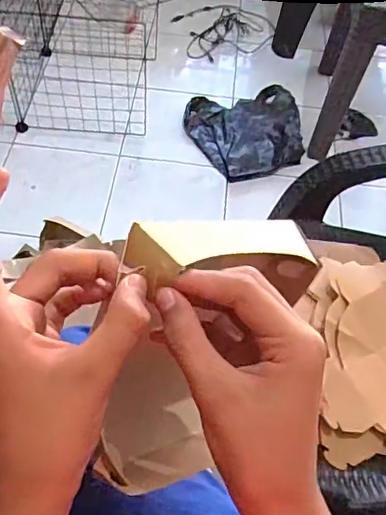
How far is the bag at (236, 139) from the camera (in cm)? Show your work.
Opposite edges: (185, 131), (299, 114)
Actual span ~ 33.7 cm
Apparent span = sqrt((299 - 185)**2 + (131 - 114)**2) = 115 px
Focal length ~ 510 px
Distance from the camera = focal length * actual span / apparent span = 510 * 33.7 / 115 = 149.5 cm
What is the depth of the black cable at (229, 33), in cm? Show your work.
Opposite edges: (187, 46), (274, 27)
Actual span ~ 31.3 cm
Apparent span = sqrt((274 - 187)**2 + (46 - 27)**2) = 89 px
Distance from the camera = focal length * actual span / apparent span = 510 * 31.3 / 89 = 179.4 cm
